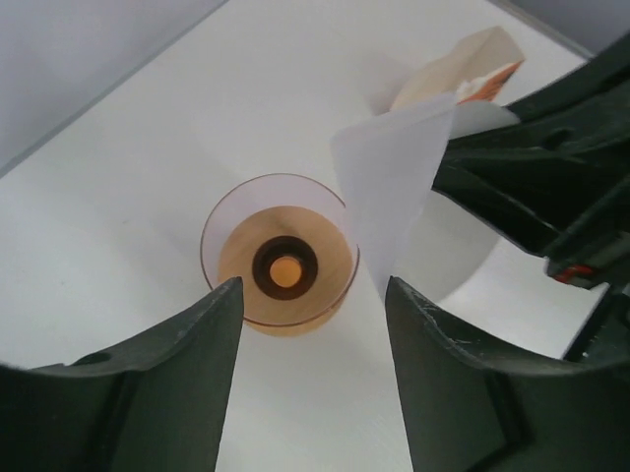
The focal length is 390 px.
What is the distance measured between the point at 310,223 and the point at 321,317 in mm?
86

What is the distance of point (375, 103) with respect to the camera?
0.566m

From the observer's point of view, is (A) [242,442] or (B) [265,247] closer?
(B) [265,247]

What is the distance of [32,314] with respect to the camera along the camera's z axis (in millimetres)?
463

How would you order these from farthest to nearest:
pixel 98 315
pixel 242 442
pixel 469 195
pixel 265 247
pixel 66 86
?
pixel 66 86 > pixel 98 315 > pixel 242 442 > pixel 265 247 > pixel 469 195

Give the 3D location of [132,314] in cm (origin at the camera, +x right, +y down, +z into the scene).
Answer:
(-22.6, 9.2, 46.5)

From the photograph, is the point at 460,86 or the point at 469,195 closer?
the point at 469,195

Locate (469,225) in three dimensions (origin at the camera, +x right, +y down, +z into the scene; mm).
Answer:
(200, -18, 508)

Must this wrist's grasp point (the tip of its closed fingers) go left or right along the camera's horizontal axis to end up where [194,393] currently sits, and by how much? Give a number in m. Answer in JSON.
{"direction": "left", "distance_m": 0.027}

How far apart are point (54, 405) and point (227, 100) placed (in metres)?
0.570

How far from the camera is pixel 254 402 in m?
0.437

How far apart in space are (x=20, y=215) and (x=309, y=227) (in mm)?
411

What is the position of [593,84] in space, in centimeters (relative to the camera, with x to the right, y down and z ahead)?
(9.3, -5.3, 12.9)

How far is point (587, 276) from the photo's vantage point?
156 mm

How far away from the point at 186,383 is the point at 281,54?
1.959ft

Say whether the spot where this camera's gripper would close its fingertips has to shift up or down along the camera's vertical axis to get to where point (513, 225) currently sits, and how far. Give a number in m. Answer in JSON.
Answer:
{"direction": "up", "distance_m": 0.024}

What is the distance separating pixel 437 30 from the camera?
0.611m

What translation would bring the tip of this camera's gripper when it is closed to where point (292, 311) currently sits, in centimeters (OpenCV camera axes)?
(-2.0, 4.5, 18.3)

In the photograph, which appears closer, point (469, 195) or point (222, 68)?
point (469, 195)

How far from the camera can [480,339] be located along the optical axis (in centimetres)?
8.6

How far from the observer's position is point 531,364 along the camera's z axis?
0.068m

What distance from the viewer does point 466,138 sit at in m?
0.166

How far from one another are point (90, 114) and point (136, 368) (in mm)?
605

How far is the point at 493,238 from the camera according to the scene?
19.81 inches

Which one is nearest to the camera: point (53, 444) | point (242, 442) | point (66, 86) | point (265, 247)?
point (53, 444)

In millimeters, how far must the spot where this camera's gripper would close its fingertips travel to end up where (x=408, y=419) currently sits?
58

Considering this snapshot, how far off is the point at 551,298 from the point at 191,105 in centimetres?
55.5
